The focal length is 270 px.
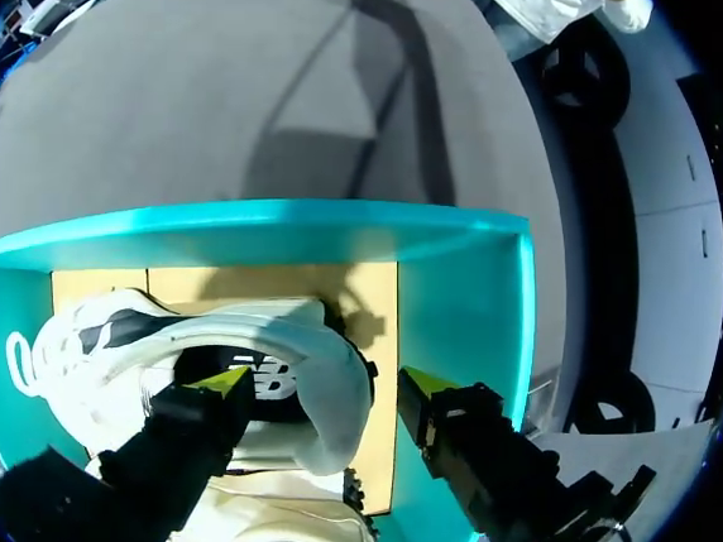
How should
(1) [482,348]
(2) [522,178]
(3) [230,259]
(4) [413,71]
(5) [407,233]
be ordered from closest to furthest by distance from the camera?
1. (5) [407,233]
2. (1) [482,348]
3. (3) [230,259]
4. (4) [413,71]
5. (2) [522,178]

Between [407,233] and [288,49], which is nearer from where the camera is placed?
[407,233]

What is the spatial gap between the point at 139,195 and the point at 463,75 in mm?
405

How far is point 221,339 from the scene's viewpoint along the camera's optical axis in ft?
0.329

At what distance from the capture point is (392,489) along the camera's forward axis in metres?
0.214

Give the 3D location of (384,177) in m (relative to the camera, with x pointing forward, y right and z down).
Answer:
(0.230, 0.022, -0.084)

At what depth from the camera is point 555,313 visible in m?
0.294

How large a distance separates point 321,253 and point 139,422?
138 millimetres

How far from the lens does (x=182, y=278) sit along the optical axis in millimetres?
177

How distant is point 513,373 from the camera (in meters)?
0.097

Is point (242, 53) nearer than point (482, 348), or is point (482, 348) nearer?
point (482, 348)

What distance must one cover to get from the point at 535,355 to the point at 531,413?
0.301 ft

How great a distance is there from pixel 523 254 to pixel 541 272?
252 mm

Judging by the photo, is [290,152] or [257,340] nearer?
[257,340]

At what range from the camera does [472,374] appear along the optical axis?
0.126m

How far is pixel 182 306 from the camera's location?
176 mm

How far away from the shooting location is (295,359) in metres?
0.101

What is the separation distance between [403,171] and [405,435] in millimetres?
239

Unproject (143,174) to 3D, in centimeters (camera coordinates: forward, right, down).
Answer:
(17.1, -19.5, -8.9)

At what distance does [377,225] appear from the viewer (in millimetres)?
81

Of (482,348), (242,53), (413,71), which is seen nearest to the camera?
(482,348)

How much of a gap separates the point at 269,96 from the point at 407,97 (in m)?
0.144

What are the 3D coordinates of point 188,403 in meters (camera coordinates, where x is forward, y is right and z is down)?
(0.058, -0.048, 0.038)
